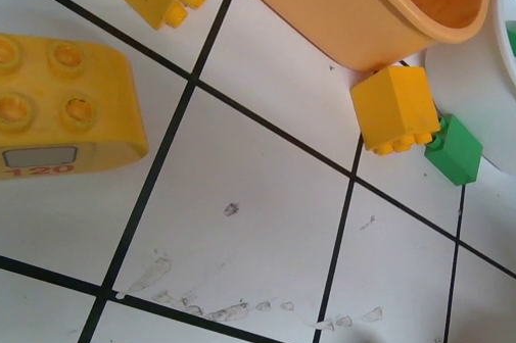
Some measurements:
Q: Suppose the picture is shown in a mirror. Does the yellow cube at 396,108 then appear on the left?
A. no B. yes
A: B
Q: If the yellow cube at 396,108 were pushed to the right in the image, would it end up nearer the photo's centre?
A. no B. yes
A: A
